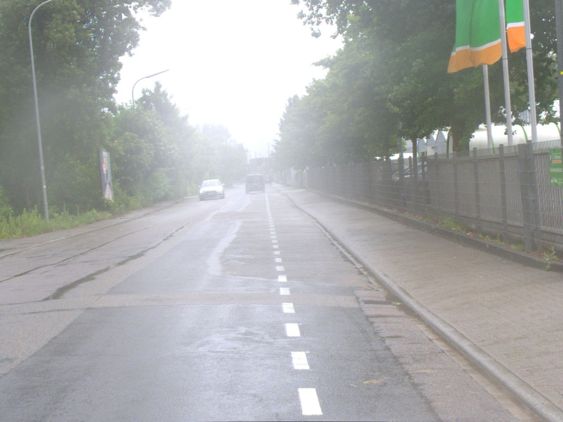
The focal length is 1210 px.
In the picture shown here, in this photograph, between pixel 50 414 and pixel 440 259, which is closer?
pixel 50 414

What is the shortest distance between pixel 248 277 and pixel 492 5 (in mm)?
8214

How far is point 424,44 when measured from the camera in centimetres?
2718

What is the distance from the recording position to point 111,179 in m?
66.1

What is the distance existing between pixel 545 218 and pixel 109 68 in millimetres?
46195

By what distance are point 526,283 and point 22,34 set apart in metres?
47.7

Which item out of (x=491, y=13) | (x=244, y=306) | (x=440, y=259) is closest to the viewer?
(x=244, y=306)

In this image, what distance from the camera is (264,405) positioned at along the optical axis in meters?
8.10

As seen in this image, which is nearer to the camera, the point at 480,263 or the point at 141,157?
the point at 480,263

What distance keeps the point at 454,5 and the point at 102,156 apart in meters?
36.7

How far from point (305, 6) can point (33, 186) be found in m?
36.8

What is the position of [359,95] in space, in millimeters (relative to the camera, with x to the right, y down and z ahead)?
(2758, -4049, 42603)

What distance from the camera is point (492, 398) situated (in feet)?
28.7

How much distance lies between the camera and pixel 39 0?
58.1 metres

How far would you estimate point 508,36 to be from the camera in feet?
74.4

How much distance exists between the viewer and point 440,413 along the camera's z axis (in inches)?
311

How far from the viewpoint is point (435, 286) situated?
1708 centimetres

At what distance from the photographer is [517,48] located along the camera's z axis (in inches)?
864

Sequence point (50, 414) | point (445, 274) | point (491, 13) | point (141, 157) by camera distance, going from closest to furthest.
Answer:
point (50, 414)
point (445, 274)
point (491, 13)
point (141, 157)

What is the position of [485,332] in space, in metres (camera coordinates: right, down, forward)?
(2.01, 1.18, 11.83)

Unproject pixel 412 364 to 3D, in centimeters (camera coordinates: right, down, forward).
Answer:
(113, 132, 1040)

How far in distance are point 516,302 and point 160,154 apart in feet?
217

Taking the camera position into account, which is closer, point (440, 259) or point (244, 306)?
point (244, 306)
